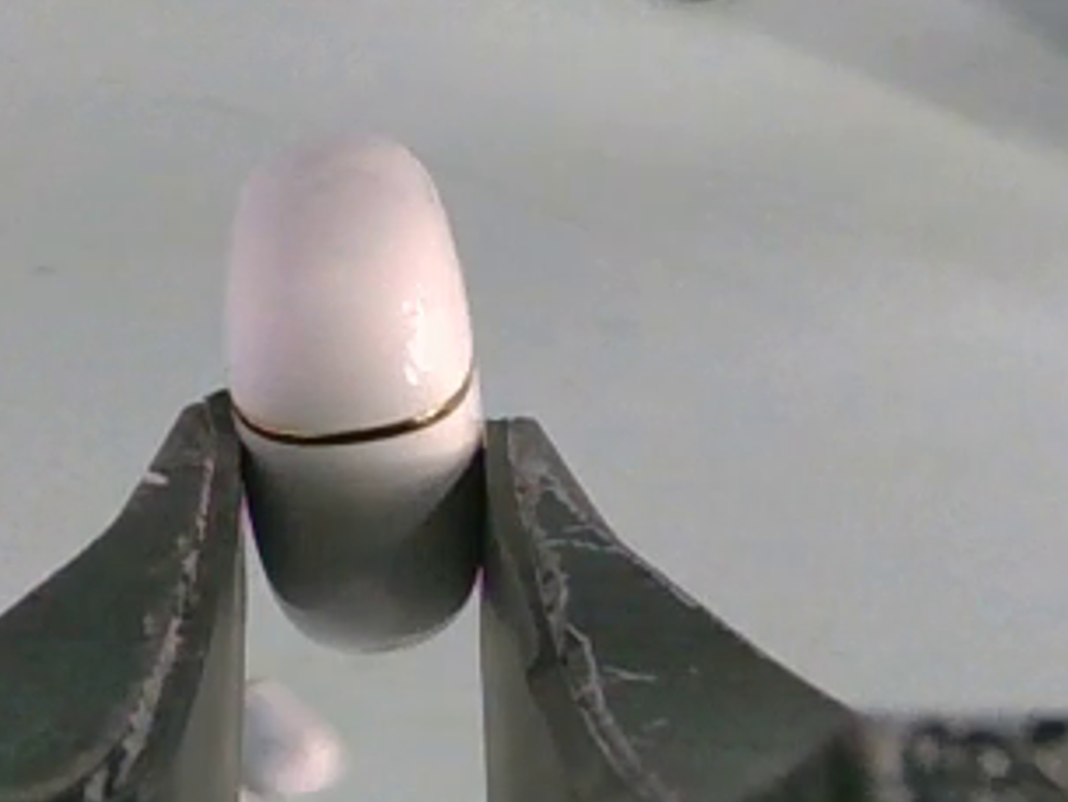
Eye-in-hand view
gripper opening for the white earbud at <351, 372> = 2.1 cm
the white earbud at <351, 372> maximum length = 4.7 cm
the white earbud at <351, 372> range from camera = 12.8 cm
